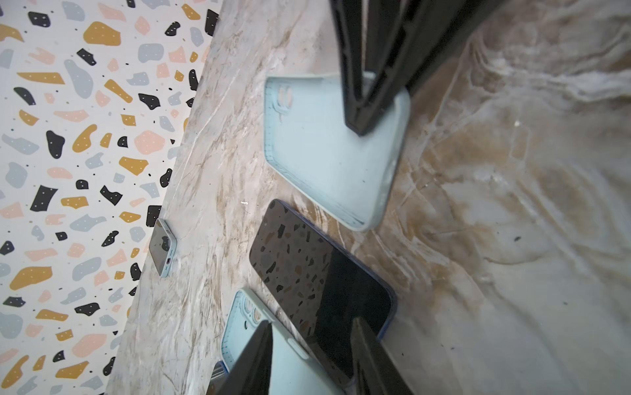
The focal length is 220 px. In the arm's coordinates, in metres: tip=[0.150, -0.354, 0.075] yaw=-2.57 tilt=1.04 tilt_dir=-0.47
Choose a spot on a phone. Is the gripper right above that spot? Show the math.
Phone: pixel (323, 287)
Going straight down, the gripper lands at: (376, 324)
Error right in the picture ≈ -0.037 m
Error up in the picture ≈ 0.022 m
Picture right, in the arm's axes = (cos(yaw), sin(yaw)) = (cos(-2.57), sin(-2.57)) = (-0.841, -0.541)
Picture up, in the arm's axes = (-sin(yaw), cos(yaw)) = (0.541, -0.841)
Move = error right · picture right + error up · picture up = -0.037 · (-0.841, -0.541) + 0.022 · (0.541, -0.841) = (0.043, 0.002) m
New position = tip + move = (0.150, -0.354) + (0.043, 0.002) = (0.193, -0.352) m
Length of the move = √(0.043² + 0.002²) = 0.043 m
Lined up (within 0.02 m)? 0.043 ≥ 0.02, so no
